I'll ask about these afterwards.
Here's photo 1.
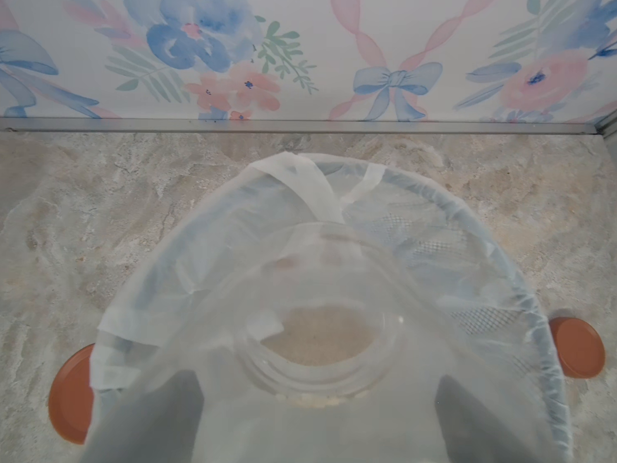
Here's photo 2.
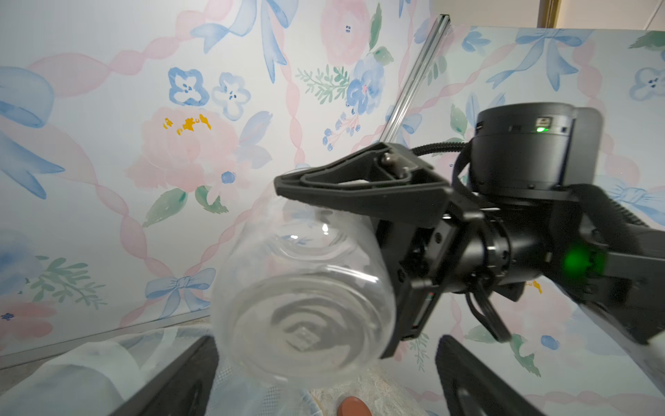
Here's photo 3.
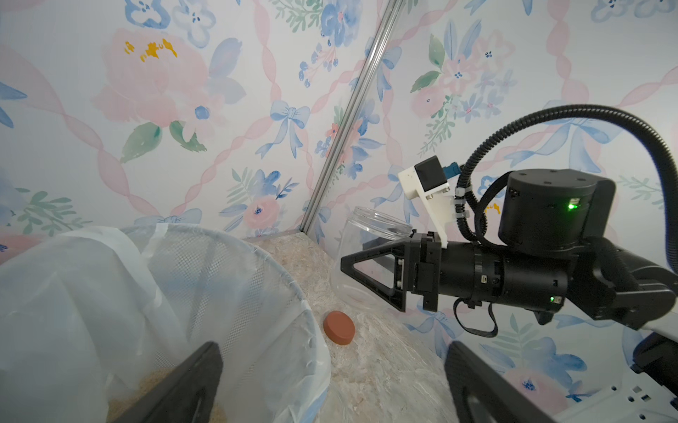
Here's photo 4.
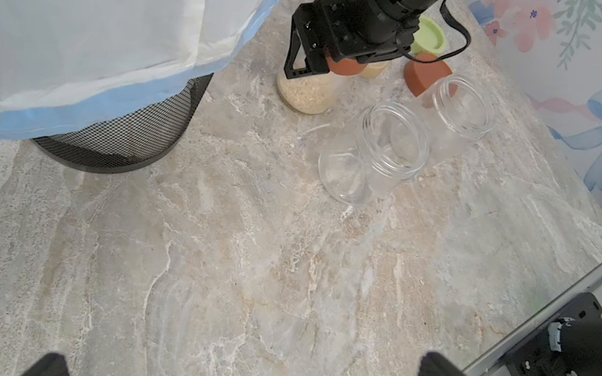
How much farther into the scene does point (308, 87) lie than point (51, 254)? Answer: About 19 centimetres.
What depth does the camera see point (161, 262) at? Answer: About 35 centimetres.
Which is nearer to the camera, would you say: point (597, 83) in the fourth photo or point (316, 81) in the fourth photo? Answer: Point (316, 81) in the fourth photo.
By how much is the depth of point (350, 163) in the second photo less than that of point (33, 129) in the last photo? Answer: 5 centimetres.
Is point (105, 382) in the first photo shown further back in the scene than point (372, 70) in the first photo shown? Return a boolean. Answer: False
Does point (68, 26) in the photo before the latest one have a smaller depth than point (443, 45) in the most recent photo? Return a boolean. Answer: True
